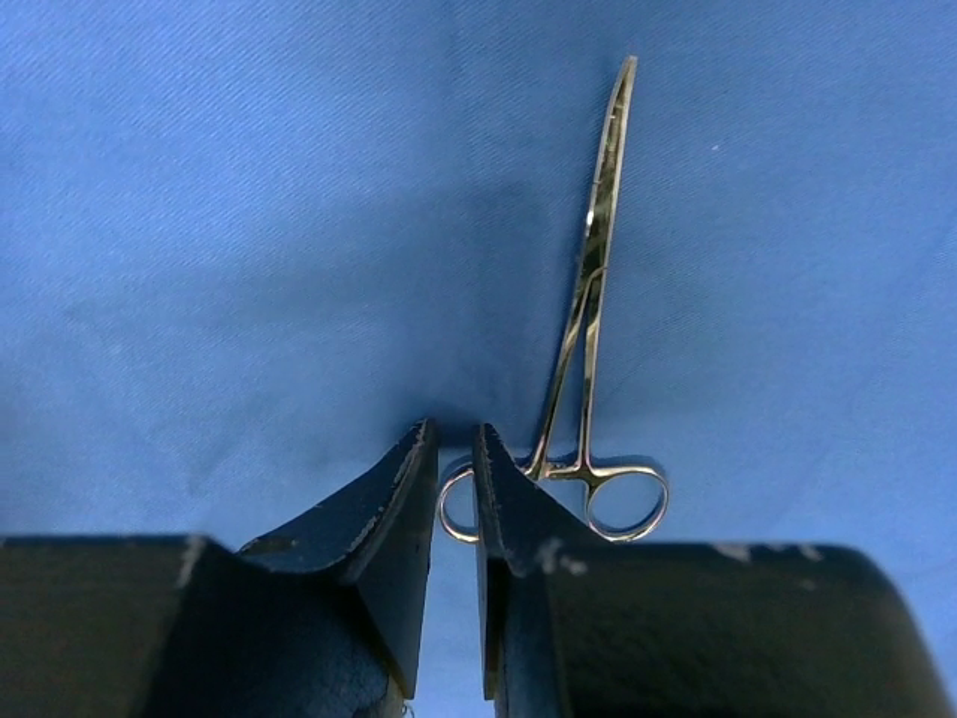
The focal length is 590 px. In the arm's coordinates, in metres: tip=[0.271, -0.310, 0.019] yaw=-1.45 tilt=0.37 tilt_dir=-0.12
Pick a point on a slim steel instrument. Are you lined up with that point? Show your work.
Slim steel instrument: at (586, 299)
Going straight down, the gripper lands at: (455, 432)
Offset right in the image ≈ 0.030 m
Offset up in the image ≈ 0.037 m
Image right, in the arm's axes = (cos(yaw), sin(yaw)) = (cos(-1.45), sin(-1.45)) = (0.121, -0.993)
Image up, in the arm's axes = (-sin(yaw), cos(yaw)) = (0.993, 0.121)
Move = offset right × image right + offset up × image up = 0.030 × (0.121, -0.993) + 0.037 × (0.993, 0.121) = (0.040, -0.025) m
Goal = tip + move = (0.271, -0.310) + (0.040, -0.025) = (0.311, -0.335) m
Distance to move = √(0.040² + (-0.025)²) = 0.047 m
Lined up (within 0.02 m)? 0.047 ≥ 0.02, so no
